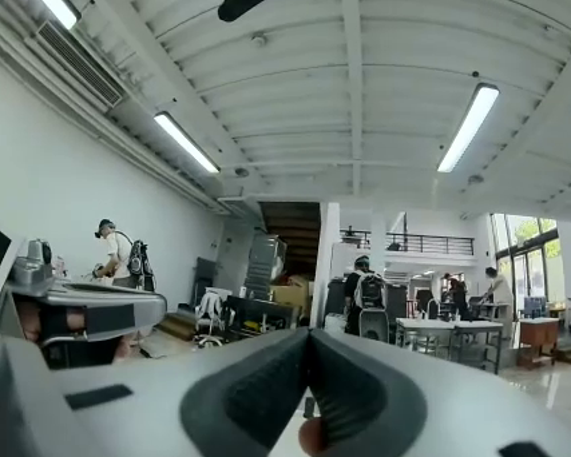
<question>Along the viewing direction, how far away is point (352, 67) in m? Roughly is fine.</question>
<answer>1.3 meters, roughly.</answer>
<question>What distance is point (242, 233) from the camera at in m? Roughly is fine.</question>
<answer>Its depth is about 5.1 meters.</answer>
<question>Does point (270, 154) or point (185, 178) sit farther from the camera?</question>
<answer>That would be point (185, 178).</answer>
<question>Compute the depth of point (281, 275) in camera coordinates. Answer in m. Roughly is fine.</question>
<answer>The depth is 3.4 meters.</answer>
<question>Work out whether point (222, 55) or point (475, 242) is the more distant one.</question>
<answer>Point (475, 242) is deeper.</answer>
<question>Straight-line distance, point (281, 275) to point (270, 154) in m? Roughly is fine.</question>
<answer>Around 2.0 meters, point to point.</answer>
<question>What's the length of the vector from point (185, 178) to point (222, 55) in m? Roughly is fine.</question>
<answer>It comes to 2.4 meters.</answer>
<question>Report the point-to-point distance between point (352, 67) and point (242, 233). Answer in m. Roughly is fine.</question>
<answer>4.4 meters</answer>
